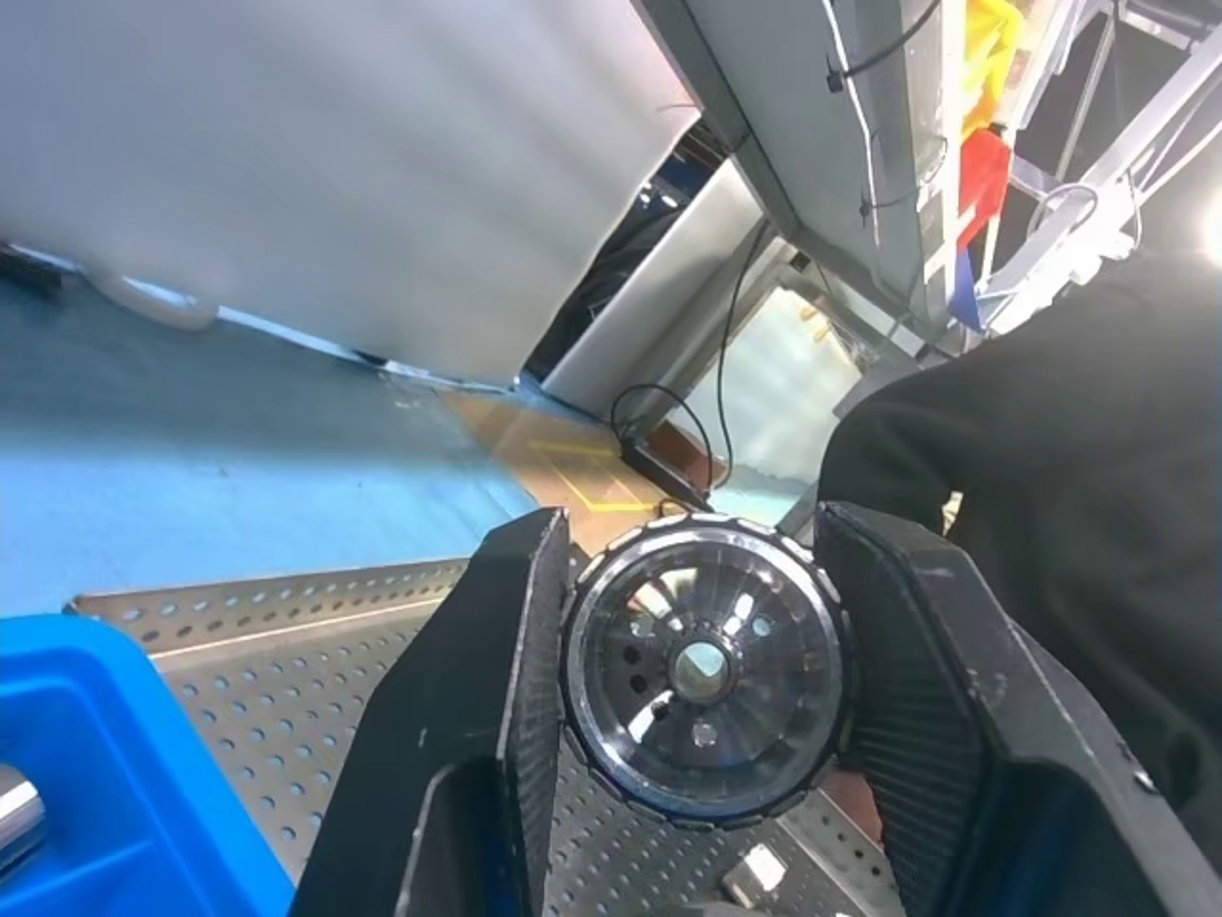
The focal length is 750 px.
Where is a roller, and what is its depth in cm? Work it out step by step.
Position in the image: (703, 671)
Edges: (705, 514), (705, 822)
Span in pixels = 822 − 514 = 308 px
Physical span ≈ 3.3 cm
Depth = focal length × physical span / span in pixels = 750 × 3.3 / 308 = 8.0 cm
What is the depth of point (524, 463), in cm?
82.5
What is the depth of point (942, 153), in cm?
60.6
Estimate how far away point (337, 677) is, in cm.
36.3
